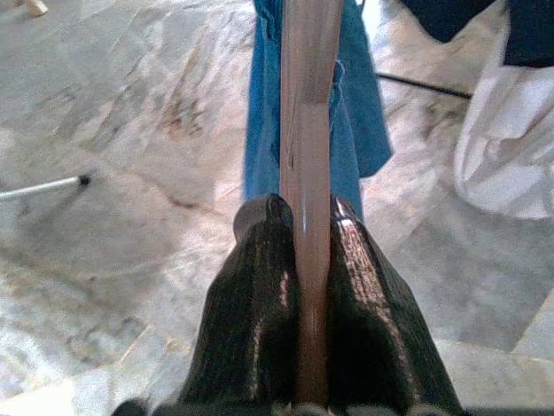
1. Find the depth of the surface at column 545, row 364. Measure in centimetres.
Close to 73.9 cm.
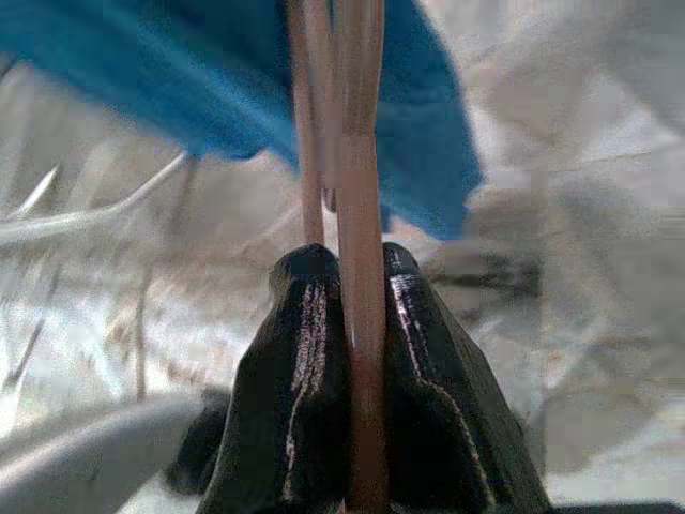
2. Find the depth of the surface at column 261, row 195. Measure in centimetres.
Close to 90.7 cm.
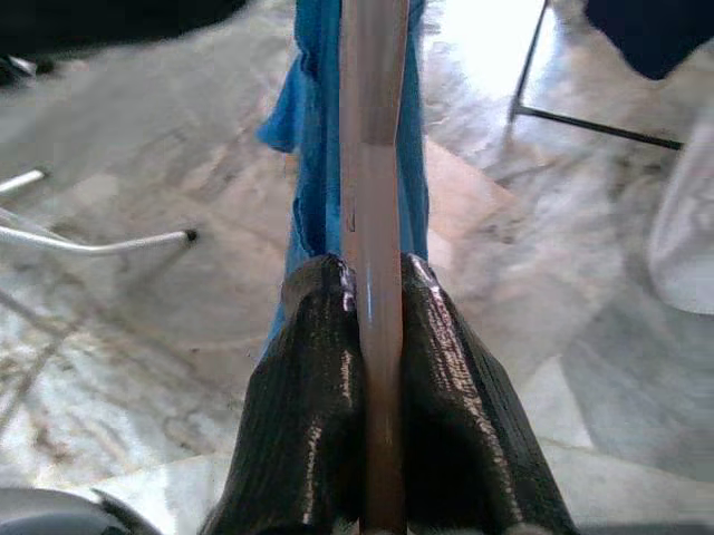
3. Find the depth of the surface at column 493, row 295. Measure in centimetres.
Close to 90.0 cm.
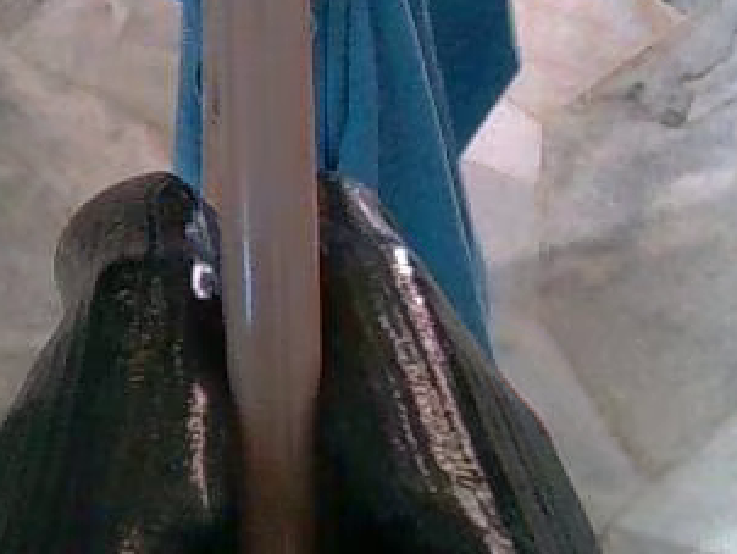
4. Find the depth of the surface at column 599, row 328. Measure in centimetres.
Close to 88.7 cm.
